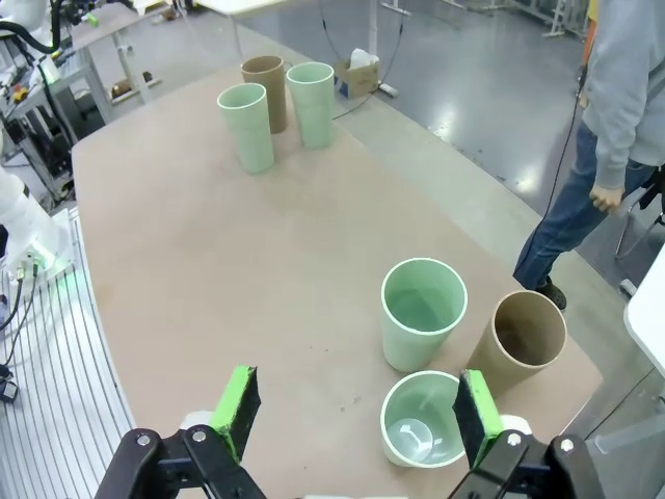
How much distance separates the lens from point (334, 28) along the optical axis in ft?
10.978

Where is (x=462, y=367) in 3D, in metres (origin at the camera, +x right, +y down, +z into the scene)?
(0.180, 0.145, 0.481)

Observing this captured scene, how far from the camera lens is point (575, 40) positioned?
342.6 centimetres

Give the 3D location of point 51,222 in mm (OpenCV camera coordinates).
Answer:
(-739, -104, 779)

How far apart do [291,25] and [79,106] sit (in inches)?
94.95

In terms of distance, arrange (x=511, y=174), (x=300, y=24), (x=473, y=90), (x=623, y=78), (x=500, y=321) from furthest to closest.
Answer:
1. (x=300, y=24)
2. (x=473, y=90)
3. (x=511, y=174)
4. (x=623, y=78)
5. (x=500, y=321)

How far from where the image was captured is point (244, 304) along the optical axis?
558 millimetres

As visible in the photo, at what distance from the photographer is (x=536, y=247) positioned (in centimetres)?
118.8

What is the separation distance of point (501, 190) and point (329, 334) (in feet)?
5.803

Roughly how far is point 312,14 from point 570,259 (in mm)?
3857

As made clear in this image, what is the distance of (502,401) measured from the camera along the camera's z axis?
448mm

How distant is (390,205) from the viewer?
2.140ft

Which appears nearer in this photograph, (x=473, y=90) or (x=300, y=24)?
(x=473, y=90)

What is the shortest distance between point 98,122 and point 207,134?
2193 mm

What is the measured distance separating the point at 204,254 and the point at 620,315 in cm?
183.8

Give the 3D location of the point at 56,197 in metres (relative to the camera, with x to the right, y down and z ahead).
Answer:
(-1.890, -0.449, 2.031)

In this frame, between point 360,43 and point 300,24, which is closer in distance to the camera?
point 360,43

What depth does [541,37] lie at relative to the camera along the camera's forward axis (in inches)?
130.74

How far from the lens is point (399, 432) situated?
1.398 ft

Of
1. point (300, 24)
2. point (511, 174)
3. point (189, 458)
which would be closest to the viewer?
point (189, 458)

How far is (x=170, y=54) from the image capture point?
3280mm

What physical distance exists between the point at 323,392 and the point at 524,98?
115.80 inches

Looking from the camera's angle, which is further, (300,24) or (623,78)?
(300,24)
